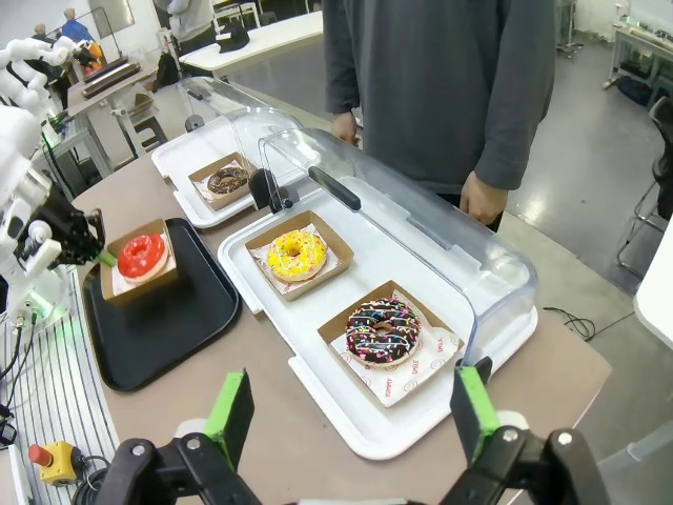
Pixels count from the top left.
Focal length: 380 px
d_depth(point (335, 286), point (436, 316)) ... 3.4 inches
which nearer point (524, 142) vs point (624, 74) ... Point (524, 142)
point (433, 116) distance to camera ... 22.8 inches
